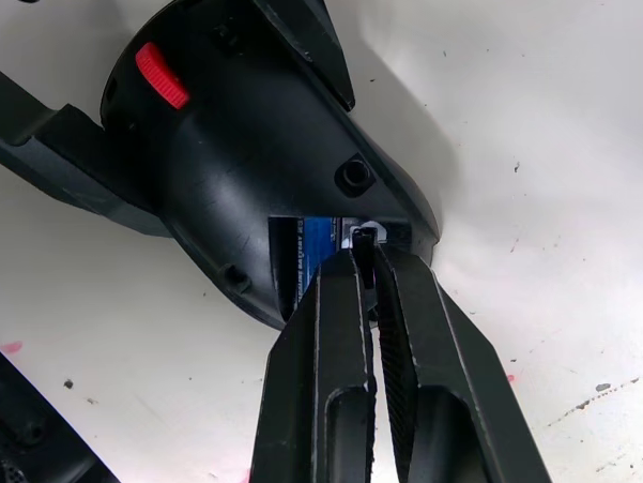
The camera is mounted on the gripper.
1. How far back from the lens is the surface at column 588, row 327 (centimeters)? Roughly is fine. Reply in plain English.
From the viewpoint of this photo, the surface at column 588, row 327 is 14 cm away.
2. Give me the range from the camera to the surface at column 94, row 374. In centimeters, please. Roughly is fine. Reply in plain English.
The camera is separated from the surface at column 94, row 374 by 17 cm.
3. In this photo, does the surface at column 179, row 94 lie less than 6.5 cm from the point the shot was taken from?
no
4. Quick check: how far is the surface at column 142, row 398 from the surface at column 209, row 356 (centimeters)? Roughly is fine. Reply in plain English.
Measured point to point, the surface at column 142, row 398 and the surface at column 209, row 356 are 4 cm apart.
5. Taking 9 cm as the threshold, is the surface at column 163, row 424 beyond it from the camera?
yes
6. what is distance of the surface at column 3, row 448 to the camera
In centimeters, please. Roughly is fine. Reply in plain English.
Relative to the camera, the surface at column 3, row 448 sits at a depth of 24 cm.
